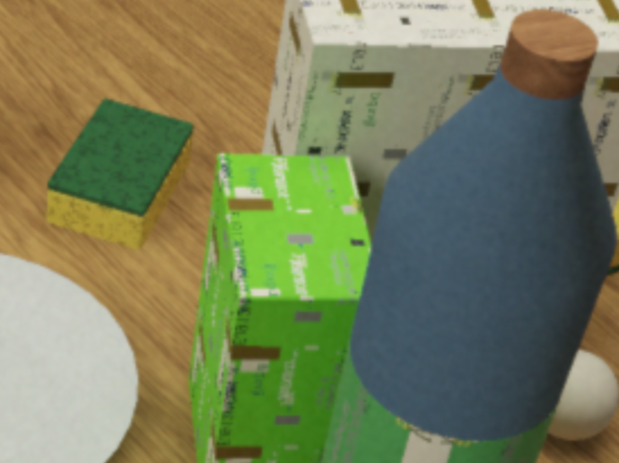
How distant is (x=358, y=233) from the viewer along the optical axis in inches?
26.56

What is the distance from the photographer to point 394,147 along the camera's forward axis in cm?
72.3

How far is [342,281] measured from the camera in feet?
2.132

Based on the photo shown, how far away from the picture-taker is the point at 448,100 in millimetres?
710

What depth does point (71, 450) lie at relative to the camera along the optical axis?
74.0cm

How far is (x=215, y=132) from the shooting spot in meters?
0.964

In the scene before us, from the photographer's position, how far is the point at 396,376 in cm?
58.0
